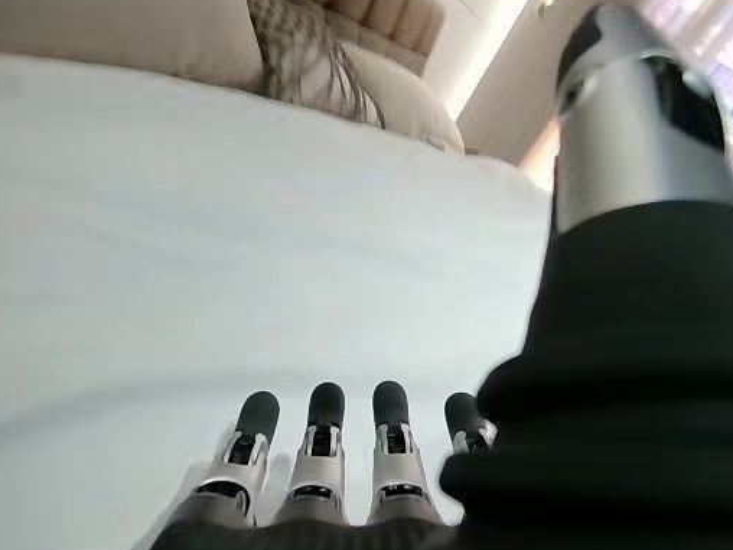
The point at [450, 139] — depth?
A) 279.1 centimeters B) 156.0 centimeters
B)
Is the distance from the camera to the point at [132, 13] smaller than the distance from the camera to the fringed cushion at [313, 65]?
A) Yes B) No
A)
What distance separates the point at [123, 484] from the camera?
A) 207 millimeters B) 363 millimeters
A)
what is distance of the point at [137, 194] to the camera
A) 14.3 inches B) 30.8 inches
A)
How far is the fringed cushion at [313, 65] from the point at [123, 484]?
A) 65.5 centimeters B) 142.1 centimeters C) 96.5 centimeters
C)
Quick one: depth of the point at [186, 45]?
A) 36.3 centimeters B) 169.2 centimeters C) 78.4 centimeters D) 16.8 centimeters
C)
